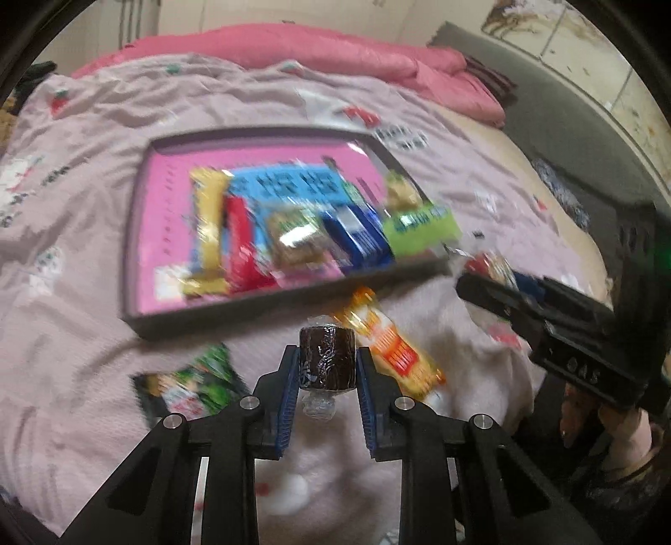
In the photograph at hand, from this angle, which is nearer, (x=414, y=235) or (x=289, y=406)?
(x=289, y=406)

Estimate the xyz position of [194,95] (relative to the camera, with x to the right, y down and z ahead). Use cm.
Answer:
(-23.5, -33.1, 30.9)

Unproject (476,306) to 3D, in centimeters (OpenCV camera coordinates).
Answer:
(9.2, 1.2, 14.4)

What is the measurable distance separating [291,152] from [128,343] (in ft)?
0.916

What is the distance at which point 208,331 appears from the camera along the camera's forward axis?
16.7 cm

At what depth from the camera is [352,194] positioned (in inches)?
11.18

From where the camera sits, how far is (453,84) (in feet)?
2.839

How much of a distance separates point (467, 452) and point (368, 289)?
6.28 inches

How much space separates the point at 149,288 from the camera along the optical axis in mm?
162

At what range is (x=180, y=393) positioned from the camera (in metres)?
0.126

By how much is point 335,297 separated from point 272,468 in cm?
13.7

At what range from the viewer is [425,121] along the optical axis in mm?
472

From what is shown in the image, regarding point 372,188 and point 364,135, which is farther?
point 364,135

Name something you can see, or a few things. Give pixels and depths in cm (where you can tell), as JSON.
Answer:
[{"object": "small dark brown wrapped snack", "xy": [327, 356], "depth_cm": 10.6}, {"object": "green packet", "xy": [201, 382], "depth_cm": 13.4}, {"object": "grey tray", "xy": [139, 201], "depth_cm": 18.2}, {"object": "orange-yellow packet", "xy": [390, 344], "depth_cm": 17.9}, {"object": "pink bed cover", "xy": [84, 234]}]

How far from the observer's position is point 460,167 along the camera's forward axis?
390 millimetres

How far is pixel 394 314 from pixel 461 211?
22.7cm

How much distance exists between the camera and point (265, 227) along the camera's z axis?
198mm

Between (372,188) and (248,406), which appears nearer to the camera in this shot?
(248,406)
